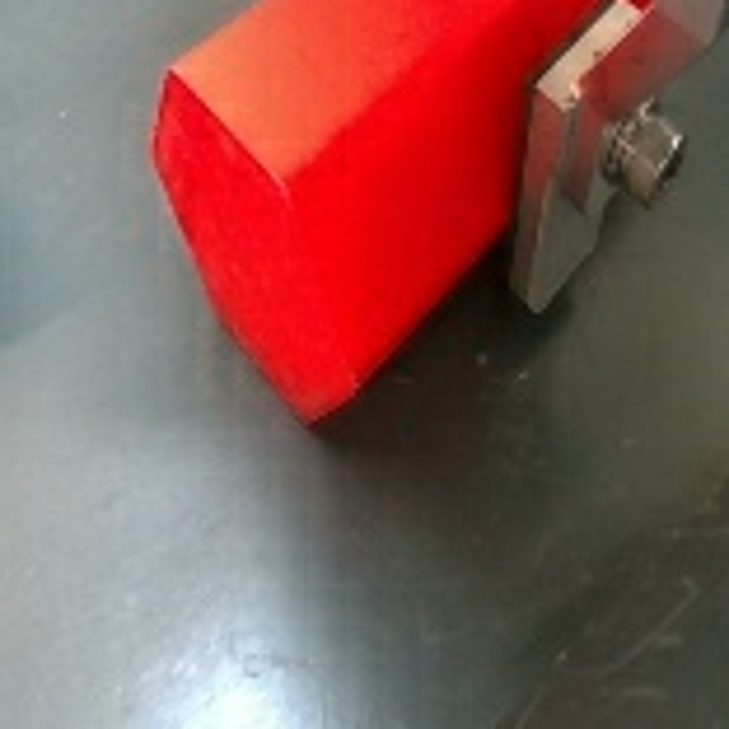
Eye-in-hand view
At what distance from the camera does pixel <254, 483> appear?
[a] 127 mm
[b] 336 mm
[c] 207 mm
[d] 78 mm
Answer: a
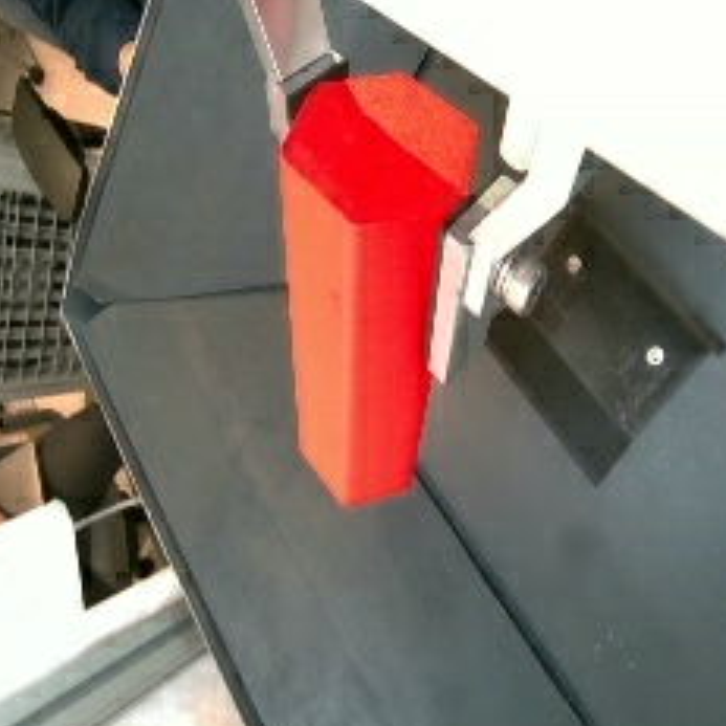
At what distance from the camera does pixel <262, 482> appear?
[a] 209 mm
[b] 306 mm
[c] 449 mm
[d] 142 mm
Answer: c
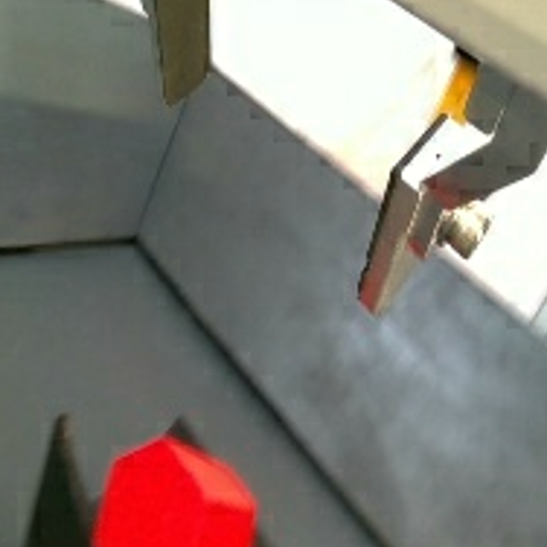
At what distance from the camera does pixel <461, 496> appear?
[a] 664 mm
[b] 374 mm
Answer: b
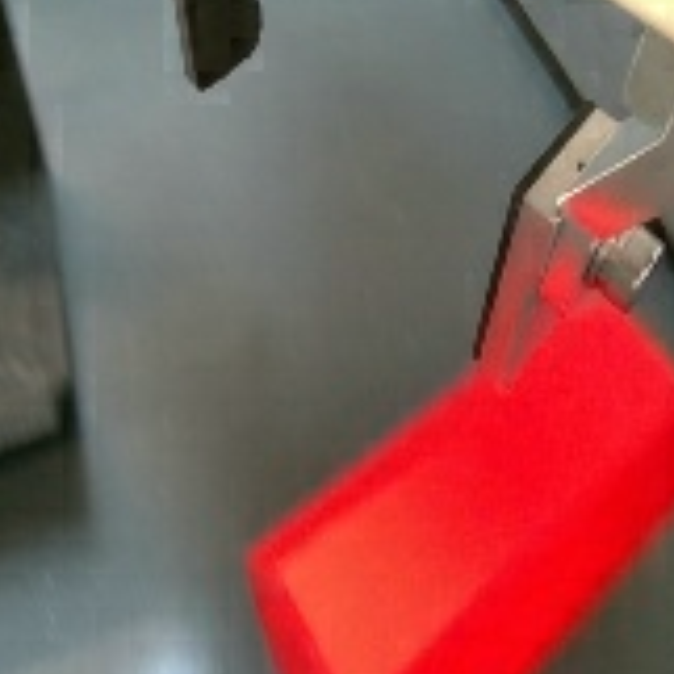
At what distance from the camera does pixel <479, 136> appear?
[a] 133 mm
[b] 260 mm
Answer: b
